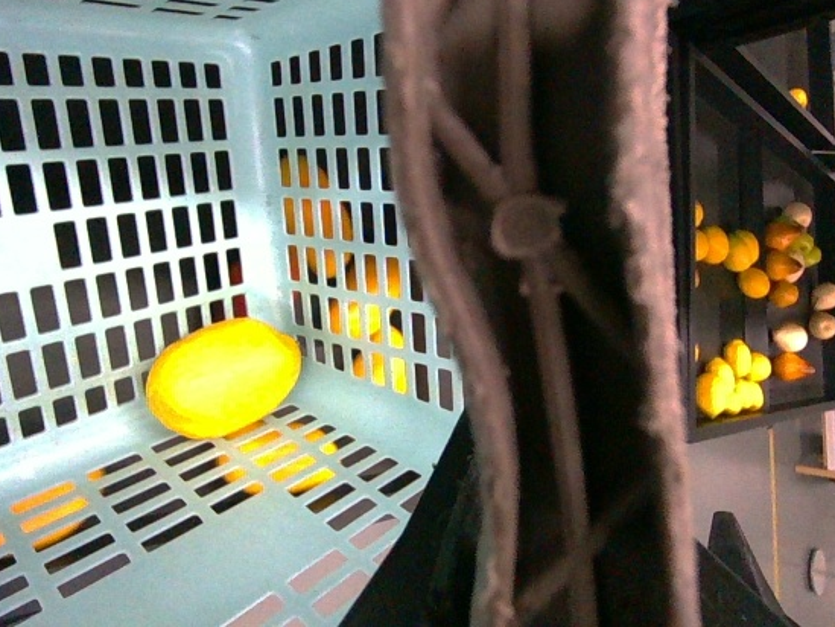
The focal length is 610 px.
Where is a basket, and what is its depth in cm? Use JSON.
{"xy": [178, 140], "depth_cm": 30.5}
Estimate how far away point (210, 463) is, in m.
0.301
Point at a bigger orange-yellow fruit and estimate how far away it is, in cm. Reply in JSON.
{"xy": [222, 376], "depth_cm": 30.9}
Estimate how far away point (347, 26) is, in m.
0.283
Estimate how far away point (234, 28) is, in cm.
31.2
